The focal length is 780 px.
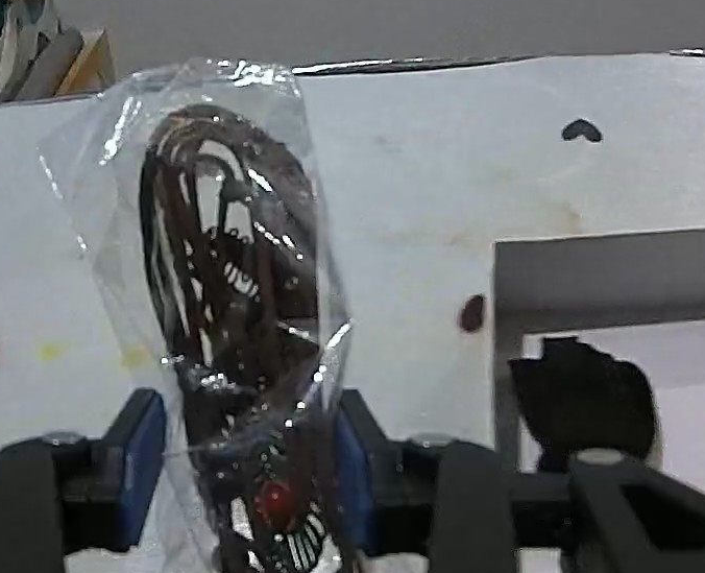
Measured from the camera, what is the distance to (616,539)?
2.92 inches

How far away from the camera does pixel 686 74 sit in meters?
0.53

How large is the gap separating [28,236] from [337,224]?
211mm

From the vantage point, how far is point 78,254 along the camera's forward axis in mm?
475

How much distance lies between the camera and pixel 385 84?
0.56 meters

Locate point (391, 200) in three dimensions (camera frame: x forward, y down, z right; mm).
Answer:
(474, -52, 24)

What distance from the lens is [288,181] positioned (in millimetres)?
150

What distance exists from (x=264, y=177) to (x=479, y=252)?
0.989 ft

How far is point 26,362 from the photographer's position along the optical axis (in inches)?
16.28

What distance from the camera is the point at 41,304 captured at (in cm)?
44.5

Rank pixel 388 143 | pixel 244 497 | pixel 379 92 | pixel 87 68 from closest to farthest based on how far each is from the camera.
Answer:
pixel 244 497 → pixel 388 143 → pixel 379 92 → pixel 87 68

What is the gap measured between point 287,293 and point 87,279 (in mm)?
348

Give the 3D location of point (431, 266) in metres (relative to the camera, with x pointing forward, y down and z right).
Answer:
(0.432, -0.011, 0.044)

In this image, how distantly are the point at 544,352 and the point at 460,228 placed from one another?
0.13 m

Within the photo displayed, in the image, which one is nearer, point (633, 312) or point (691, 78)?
point (633, 312)

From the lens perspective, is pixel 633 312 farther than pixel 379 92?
No

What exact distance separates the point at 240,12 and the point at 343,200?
834mm

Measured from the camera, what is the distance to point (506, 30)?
1184mm

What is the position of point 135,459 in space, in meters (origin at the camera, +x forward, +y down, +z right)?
(0.105, 0.025, -0.030)

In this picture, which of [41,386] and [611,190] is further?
[611,190]

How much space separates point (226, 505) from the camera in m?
0.13

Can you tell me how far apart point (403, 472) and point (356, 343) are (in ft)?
0.98

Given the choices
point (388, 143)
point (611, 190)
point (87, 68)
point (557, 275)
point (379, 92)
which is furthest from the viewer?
point (87, 68)
